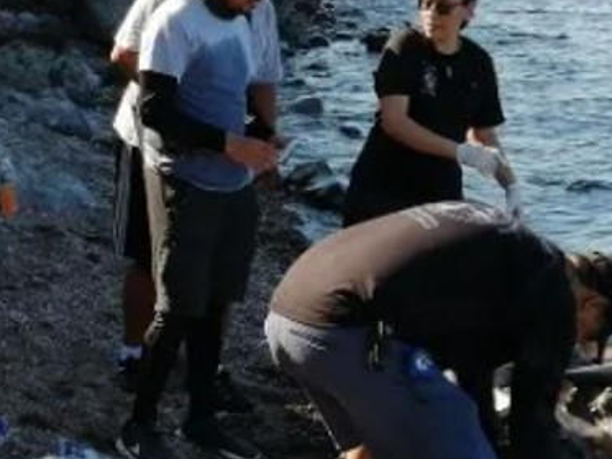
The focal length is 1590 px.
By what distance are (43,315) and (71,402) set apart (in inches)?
54.8

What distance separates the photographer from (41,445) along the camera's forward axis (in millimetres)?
7021

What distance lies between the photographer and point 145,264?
7.43 metres

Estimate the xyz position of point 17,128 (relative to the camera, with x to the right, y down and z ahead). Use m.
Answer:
(-2.57, -0.89, 14.18)

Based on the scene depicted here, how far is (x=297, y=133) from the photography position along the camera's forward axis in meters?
19.5

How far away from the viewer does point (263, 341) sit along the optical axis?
9.40m

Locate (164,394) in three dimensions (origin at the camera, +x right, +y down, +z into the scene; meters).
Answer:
(-0.72, 0.84, 8.08)

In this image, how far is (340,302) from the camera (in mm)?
5023

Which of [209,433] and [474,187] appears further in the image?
[474,187]

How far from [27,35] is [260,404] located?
1224 centimetres

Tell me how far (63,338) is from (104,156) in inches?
235

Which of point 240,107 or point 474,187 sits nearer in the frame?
point 240,107

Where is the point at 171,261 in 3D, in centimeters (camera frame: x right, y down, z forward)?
(-57, 14, 670)

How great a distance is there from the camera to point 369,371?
5.03 meters

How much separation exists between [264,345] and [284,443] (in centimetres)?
163

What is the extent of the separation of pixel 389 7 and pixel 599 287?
27847 mm

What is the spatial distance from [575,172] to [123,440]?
12.0m

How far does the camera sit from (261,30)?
22.9 feet

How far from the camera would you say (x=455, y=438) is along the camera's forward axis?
505cm

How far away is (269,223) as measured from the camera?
536 inches
